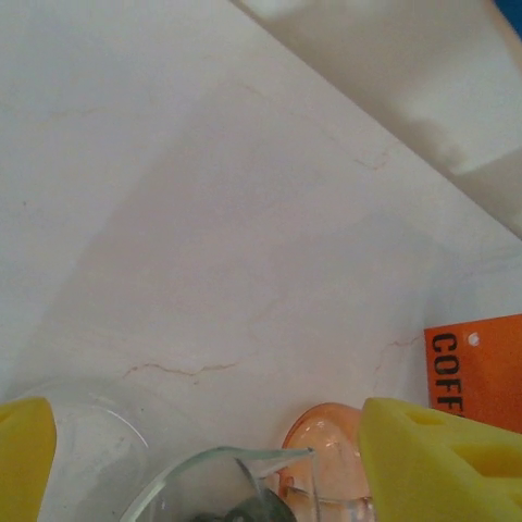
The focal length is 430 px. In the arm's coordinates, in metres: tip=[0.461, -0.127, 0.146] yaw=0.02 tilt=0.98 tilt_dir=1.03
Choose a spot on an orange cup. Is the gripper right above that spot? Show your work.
Orange cup: pixel (320, 446)
Where the gripper would land: (32, 414)
Gap right in the image ≈ 0.190 m
Gap up in the image ≈ -0.023 m
Image right, in the arm's axes = (cos(yaw), sin(yaw)) = (cos(0.02), sin(0.02)) = (1.000, 0.020)
Image up, in the arm's axes = (-sin(yaw), cos(yaw)) = (-0.020, 1.000)
Move = gap right × image right + gap up × image up = 0.190 × (1.000, 0.020) + (-0.023) × (-0.020, 1.000) = (0.190, -0.019) m
Goal = tip + move = (0.461, -0.127) + (0.190, -0.019) = (0.651, -0.146) m
Length of the move = √(0.190² + (-0.019)²) = 0.191 m
Lined up (within 0.02 m)? 0.191 ≥ 0.02, so no
